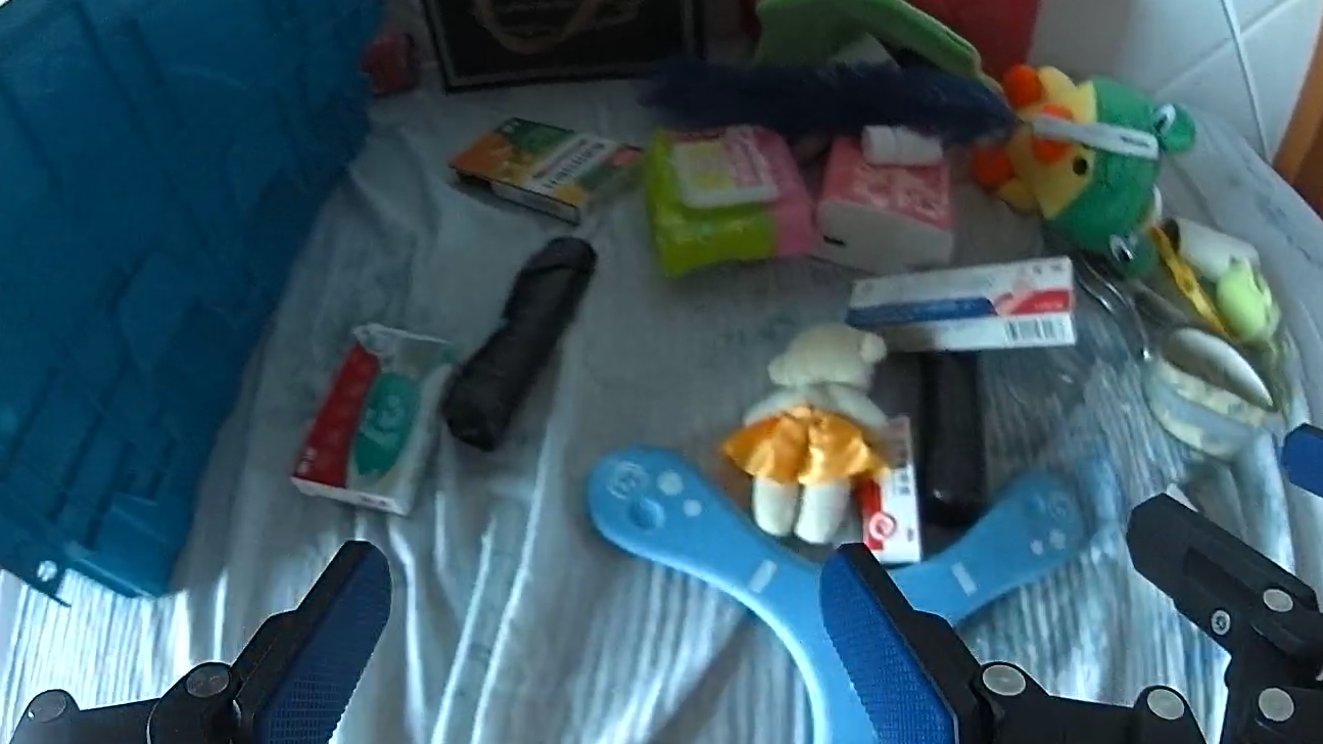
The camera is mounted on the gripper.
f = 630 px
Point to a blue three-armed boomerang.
(784, 599)
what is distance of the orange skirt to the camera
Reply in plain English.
The photo places the orange skirt at a depth of 28.3 cm.
